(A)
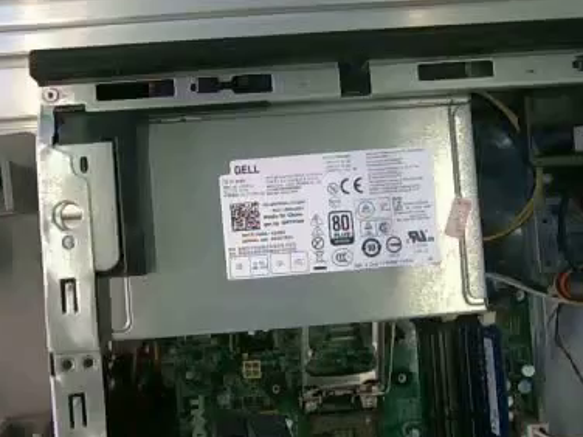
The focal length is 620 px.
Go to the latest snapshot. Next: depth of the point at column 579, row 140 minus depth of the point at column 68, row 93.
0.045 m.
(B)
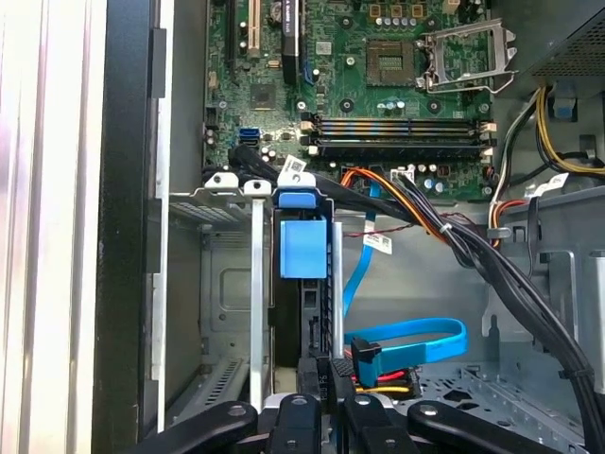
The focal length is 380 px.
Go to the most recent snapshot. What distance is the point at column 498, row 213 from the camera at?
0.296 m.
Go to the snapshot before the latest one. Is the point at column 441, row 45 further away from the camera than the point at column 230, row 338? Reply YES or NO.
NO.
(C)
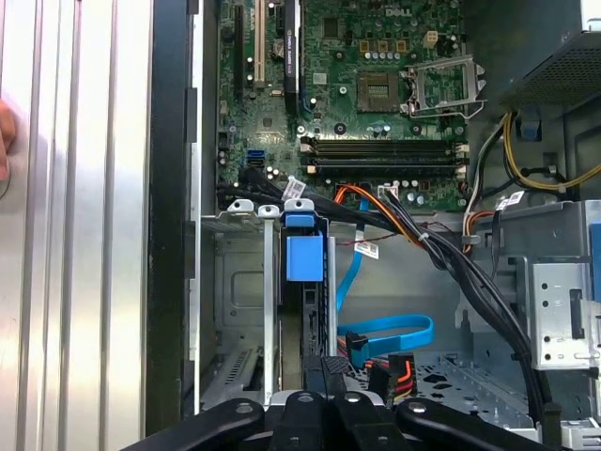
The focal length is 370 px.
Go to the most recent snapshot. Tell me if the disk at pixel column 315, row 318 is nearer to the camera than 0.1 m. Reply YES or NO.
NO.
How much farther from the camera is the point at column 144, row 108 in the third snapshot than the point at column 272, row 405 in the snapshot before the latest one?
0.269 m.
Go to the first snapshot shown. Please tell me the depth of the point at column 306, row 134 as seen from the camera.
0.223 m.
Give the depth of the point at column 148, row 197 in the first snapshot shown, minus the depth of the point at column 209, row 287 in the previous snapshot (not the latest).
-0.112 m.
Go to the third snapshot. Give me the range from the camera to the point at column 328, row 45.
0.373 m.
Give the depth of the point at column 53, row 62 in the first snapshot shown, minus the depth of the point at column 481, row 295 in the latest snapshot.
-0.061 m.
